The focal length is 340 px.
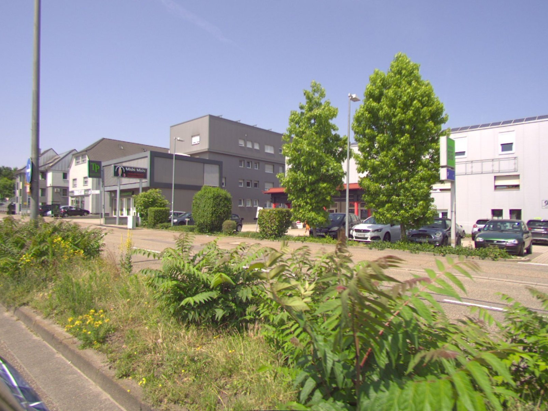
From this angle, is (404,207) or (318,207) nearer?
(404,207)

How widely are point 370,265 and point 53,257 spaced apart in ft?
28.4

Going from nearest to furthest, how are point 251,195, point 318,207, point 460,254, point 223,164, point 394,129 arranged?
point 460,254 → point 394,129 → point 318,207 → point 223,164 → point 251,195

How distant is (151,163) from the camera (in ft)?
120

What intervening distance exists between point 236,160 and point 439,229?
120 ft

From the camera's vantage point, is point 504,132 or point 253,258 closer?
point 253,258

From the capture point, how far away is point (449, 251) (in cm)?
1232

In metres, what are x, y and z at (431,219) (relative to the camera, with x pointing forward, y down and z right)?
(13.04, 0.52, 6.04)

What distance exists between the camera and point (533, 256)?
13.2 meters

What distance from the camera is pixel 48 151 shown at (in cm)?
7459

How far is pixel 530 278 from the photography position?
8699 mm

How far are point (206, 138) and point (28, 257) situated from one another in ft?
132

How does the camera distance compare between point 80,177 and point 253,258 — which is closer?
point 253,258

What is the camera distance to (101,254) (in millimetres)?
7226

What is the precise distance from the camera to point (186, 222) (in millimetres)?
25150

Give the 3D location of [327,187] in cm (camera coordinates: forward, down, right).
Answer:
(1598, -82, 252)

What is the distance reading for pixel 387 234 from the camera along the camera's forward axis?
1571cm

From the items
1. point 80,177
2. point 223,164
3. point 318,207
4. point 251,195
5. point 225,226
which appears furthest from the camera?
point 80,177

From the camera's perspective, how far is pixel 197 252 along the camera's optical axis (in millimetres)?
13521

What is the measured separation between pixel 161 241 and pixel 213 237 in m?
3.55

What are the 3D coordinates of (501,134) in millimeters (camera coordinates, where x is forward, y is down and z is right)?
(27918, -5706, 18842)

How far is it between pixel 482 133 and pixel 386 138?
821 inches

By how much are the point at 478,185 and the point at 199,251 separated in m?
25.6
